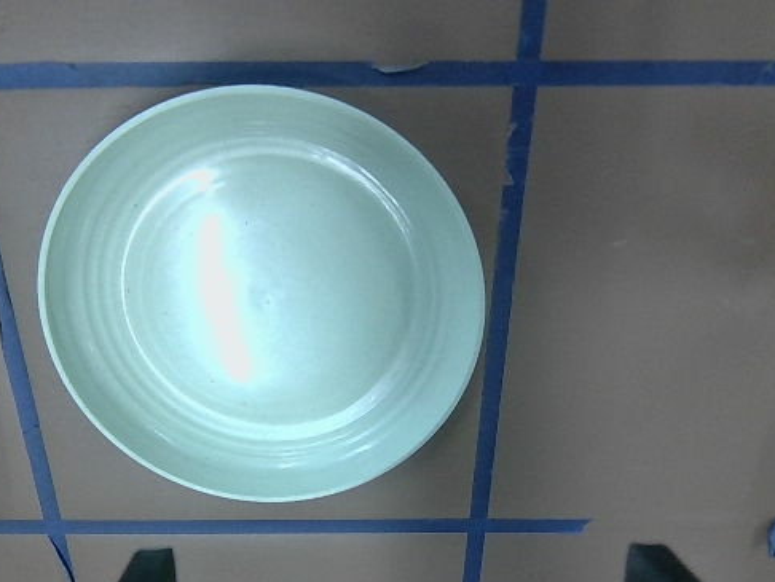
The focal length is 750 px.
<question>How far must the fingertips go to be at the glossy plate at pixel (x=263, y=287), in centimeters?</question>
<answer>20.6</answer>
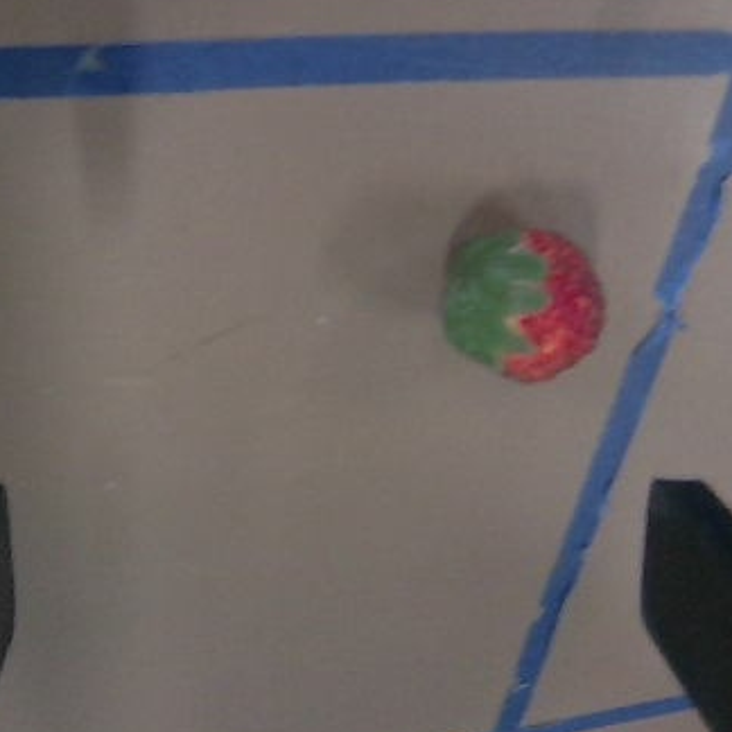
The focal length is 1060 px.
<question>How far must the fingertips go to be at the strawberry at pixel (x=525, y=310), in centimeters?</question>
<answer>6.9</answer>
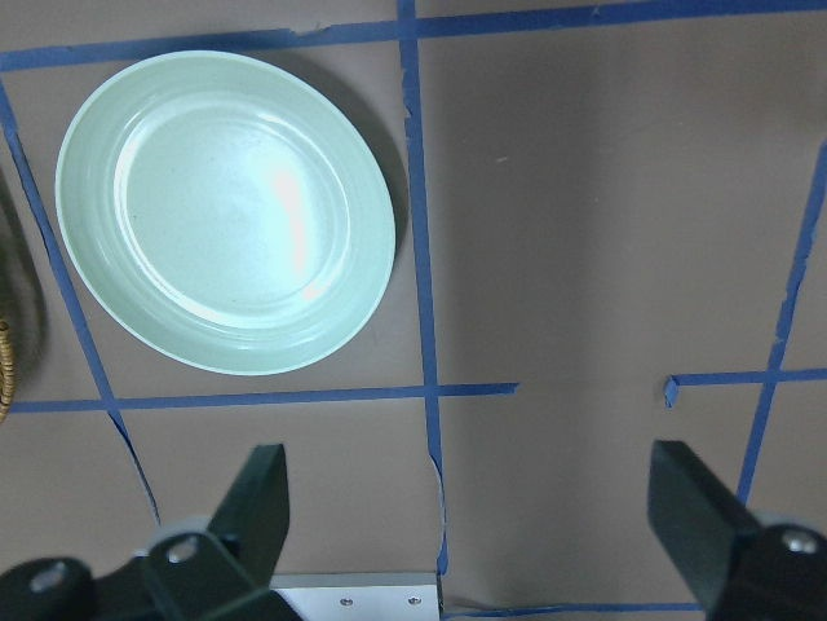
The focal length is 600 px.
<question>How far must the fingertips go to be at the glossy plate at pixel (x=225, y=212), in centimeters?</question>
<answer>26.2</answer>
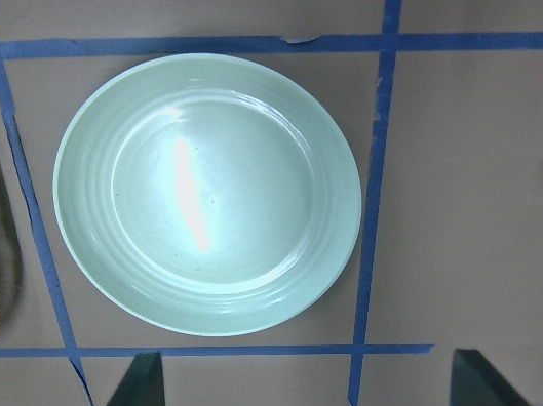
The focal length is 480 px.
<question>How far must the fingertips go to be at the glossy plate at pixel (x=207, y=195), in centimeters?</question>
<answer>18.6</answer>
